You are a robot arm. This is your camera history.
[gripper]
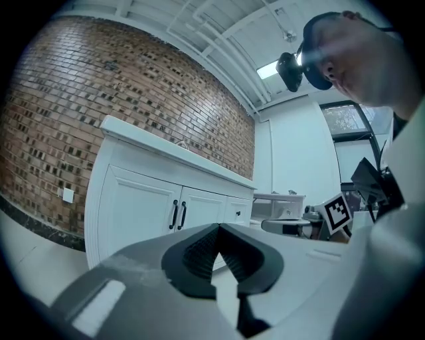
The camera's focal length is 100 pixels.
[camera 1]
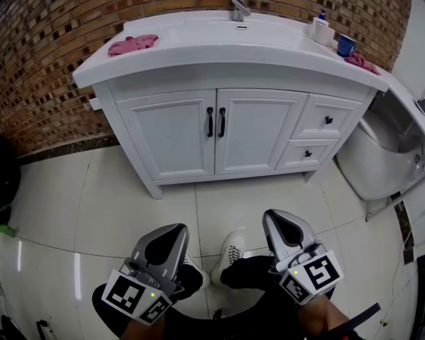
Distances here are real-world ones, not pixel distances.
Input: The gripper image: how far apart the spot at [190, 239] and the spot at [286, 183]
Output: 168.5 cm
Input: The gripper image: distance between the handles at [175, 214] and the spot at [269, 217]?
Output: 141.7 cm
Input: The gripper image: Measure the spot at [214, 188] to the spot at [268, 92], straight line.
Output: 243.1 cm
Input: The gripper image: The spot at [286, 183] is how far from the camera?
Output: 132.4 cm
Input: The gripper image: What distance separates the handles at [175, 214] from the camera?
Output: 38.4 cm
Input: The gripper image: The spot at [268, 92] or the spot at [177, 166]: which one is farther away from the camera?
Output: the spot at [268, 92]
